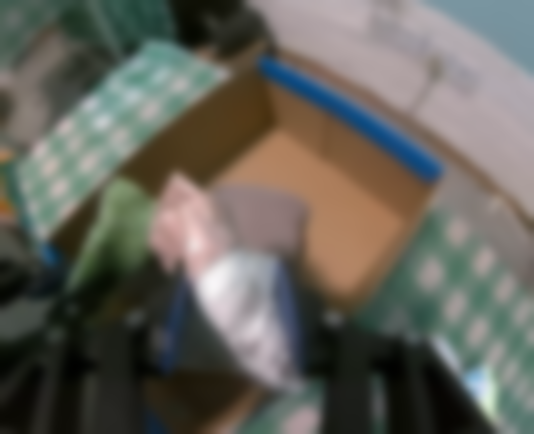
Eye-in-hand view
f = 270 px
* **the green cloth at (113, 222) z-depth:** 6.1 in
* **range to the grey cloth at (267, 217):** 10.9 in
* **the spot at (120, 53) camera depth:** 19.5 in
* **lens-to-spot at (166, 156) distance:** 10.4 in
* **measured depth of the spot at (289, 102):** 11.5 in
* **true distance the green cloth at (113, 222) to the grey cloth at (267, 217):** 6.2 in
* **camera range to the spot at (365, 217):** 11.8 in
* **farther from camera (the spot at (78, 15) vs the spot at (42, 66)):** the spot at (42, 66)
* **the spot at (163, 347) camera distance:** 2.7 in
